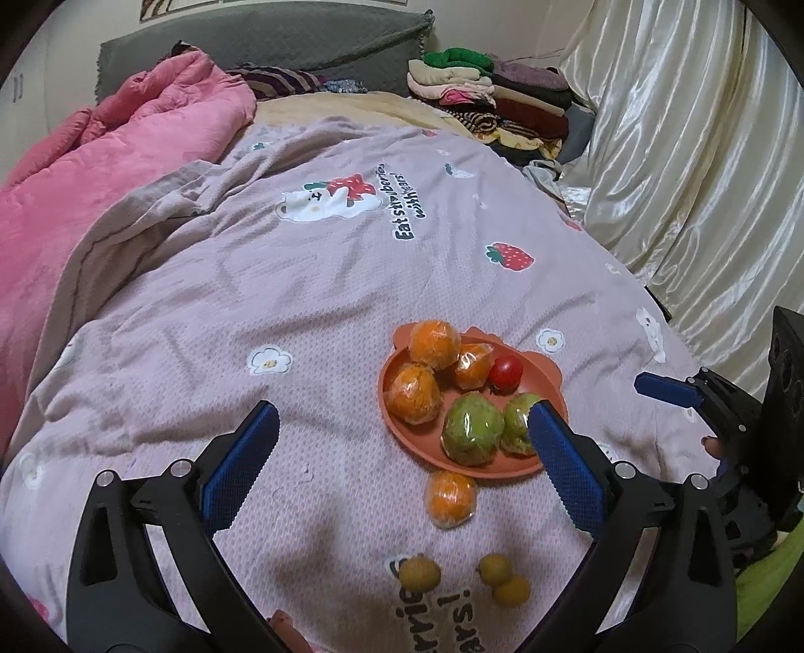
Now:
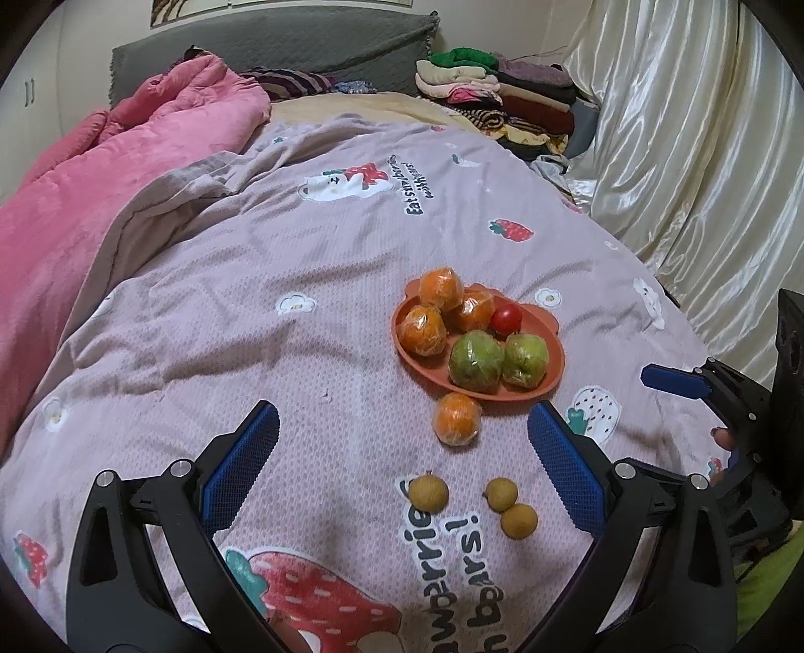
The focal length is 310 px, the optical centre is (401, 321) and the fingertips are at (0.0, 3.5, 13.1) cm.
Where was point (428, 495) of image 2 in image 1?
[419, 574]
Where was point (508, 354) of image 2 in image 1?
[508, 422]
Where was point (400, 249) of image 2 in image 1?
[388, 287]
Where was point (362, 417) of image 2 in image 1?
[347, 497]
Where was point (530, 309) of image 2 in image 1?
[532, 358]
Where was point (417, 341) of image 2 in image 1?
[407, 411]
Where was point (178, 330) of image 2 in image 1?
[142, 391]
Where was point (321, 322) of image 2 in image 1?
[298, 387]
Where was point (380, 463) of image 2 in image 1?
[368, 548]
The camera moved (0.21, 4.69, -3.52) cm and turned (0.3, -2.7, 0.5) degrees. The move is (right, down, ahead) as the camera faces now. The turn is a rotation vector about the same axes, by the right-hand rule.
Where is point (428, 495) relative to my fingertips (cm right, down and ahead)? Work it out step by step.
Match in image 1: (419, 574)
Lens distortion: too large to triangulate
Estimated depth ≈ 17.0 cm
Right of the camera ≈ 1.7 cm
Down from the camera ≈ 10.8 cm
Offset = (right, down, depth) - fingertips = (1.7, 10.8, 17.0) - (0.0, 3.5, 13.1) = (1.7, 7.3, 3.9) cm
Is that point where the fingertips would close? no
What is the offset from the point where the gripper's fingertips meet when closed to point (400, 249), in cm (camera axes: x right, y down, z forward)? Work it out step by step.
Match in image 1: (388, 287)
Lens distortion: small
With the camera's turn undone = (388, 287) rotated by (-0.3, 2.7, -0.5) degrees = (402, 289)
Shift in y = 289 - 249 = 40 px
Pixels from centre = 289 - 321 = -32 px
Depth = (focal length · move down - pixels from centre · move ahead) / shift = (310 · 4.69 - (-32) · (-3.52)) / 40 = (1453.9 - 112.64) / 40 = 1341.26 / 40 = 33.5 cm
Right of the camera = (x - centre x) · depth / focal length = (400 - 401) · 33.5 / 310 = -0.1 cm
Down from the camera = (y - centre y) · depth / focal length = (249 - 321) · 33.5 / 310 = -7.8 cm
Offset = (right, down, depth) - fingertips = (-0.1, -7.8, 33.5) - (0.0, 3.5, 13.1) = (-0.1, -11.3, 20.4) cm
Is that point where the fingertips would close? no
